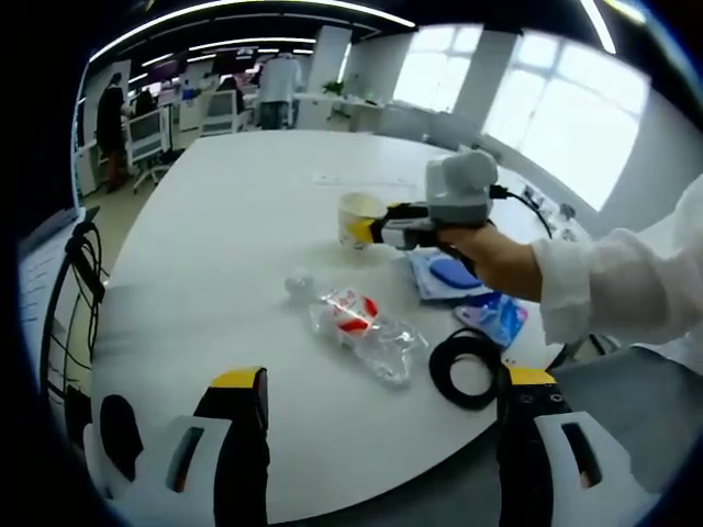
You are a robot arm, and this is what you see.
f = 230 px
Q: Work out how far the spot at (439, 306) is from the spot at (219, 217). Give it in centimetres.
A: Around 41.9 cm.
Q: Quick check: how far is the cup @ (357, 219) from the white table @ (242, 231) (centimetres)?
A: About 20.8 cm.
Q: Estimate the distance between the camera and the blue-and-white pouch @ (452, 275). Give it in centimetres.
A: The depth is 37.1 cm.
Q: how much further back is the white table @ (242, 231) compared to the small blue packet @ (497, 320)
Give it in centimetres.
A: 5.5 cm, approximately.
